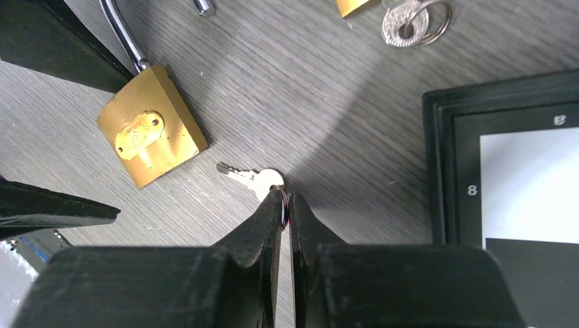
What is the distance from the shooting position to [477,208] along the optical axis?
9.7 cm

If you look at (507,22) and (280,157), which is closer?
(507,22)

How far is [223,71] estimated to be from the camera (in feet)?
0.474

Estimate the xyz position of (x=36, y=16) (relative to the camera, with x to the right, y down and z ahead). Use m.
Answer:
(-0.106, -0.062, 0.121)

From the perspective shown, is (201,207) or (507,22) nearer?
(507,22)

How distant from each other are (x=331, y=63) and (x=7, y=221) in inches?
5.56

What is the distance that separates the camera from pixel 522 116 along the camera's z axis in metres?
0.083

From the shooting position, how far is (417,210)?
0.127 meters

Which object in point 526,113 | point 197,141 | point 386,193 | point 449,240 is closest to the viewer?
point 526,113

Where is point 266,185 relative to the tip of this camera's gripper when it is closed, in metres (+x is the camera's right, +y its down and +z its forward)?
(-0.010, -0.006, 0.008)

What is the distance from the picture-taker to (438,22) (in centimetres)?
10.0

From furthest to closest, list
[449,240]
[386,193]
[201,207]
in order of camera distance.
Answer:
1. [201,207]
2. [386,193]
3. [449,240]

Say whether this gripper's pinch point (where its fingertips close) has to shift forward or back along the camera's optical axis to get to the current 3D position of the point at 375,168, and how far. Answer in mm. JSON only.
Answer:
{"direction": "back", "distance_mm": 21}

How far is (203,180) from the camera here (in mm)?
179

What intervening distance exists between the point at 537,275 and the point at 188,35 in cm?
17.3

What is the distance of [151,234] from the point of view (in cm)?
22.5

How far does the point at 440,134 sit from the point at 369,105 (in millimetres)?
34

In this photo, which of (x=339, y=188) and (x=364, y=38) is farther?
(x=339, y=188)

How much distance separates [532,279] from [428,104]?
68 millimetres

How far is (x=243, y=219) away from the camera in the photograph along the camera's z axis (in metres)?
0.176

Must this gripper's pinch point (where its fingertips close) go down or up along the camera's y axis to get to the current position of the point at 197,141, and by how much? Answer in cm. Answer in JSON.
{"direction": "up", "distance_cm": 2.9}

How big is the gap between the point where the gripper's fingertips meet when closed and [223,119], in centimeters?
5.2

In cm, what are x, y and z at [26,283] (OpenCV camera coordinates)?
(-35.4, 15.9, 39.2)

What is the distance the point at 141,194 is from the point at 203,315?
206 mm

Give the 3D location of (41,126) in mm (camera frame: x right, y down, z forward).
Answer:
(-204, -31, 239)

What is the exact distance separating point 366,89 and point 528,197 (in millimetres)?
65

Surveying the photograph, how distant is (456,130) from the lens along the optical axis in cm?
9.1
